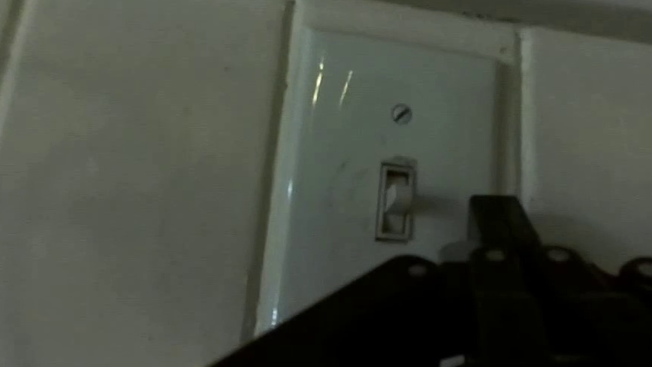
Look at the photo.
Operator: What distance separates the point near column 582, row 13 from the switch near column 387, row 89? Say it as you would aloud.
Robot: Eight centimetres
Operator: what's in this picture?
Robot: A dim close-up of a pale wall plate with a toggle switch, set among light tile-like panels, with a dark gripper at the lower right.
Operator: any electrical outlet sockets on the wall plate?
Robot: No, none visible.
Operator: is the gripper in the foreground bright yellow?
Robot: No, the gripper is black.
Operator: How far does the camera sit from the switch near column 387, row 89? Say it as you would aloud.
Robot: Eighteen centimetres
Operator: How far is the point near column 582, row 13 from me, looking through this camera? Say it as you would aloud.
Robot: Nineteen centimetres
Operator: Range to the spot at column 206, row 146? Say it as you would aloud.
Robot: Eighteen centimetres
